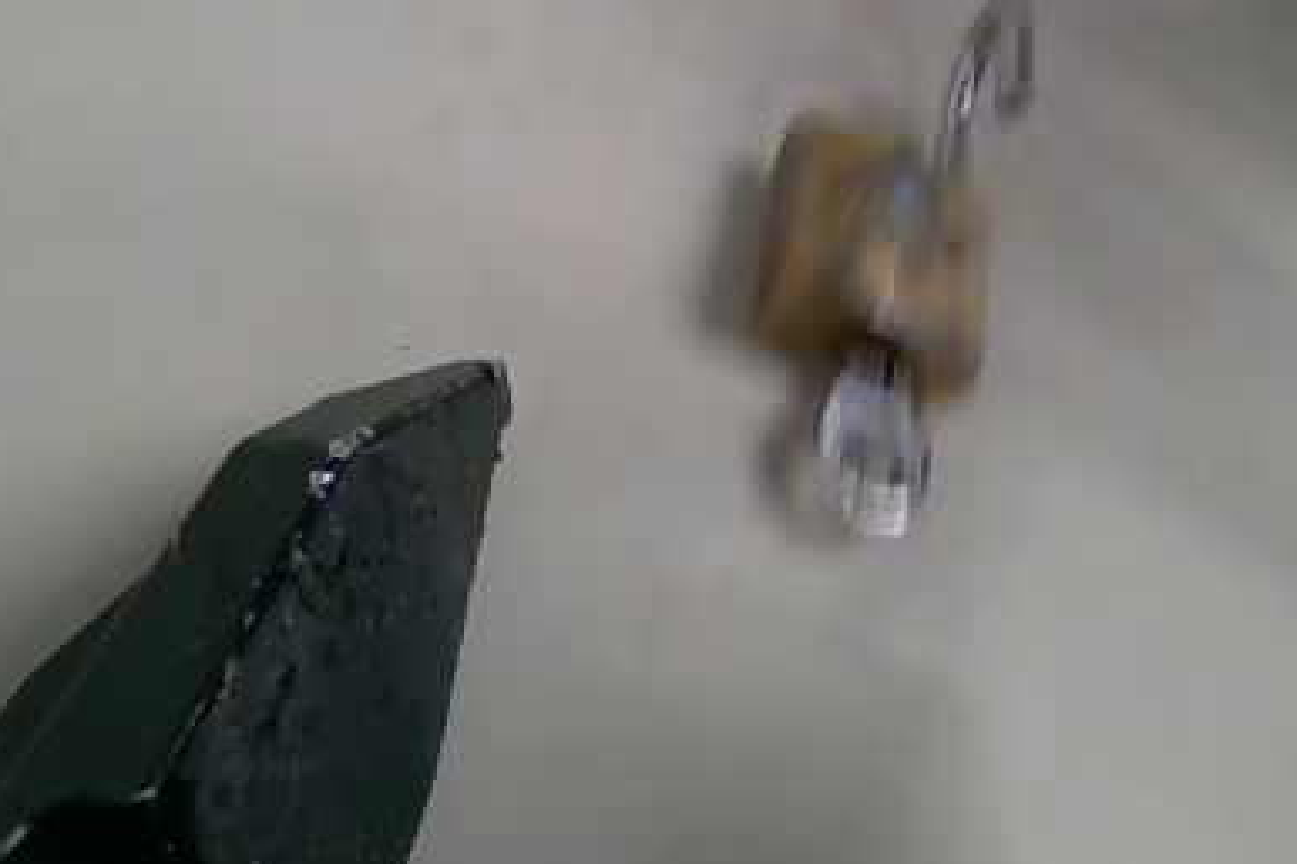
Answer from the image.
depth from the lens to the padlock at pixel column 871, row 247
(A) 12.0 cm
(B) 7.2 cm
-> A
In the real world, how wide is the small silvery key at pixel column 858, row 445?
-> 1.0 cm
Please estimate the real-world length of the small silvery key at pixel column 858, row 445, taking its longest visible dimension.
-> 1.7 cm
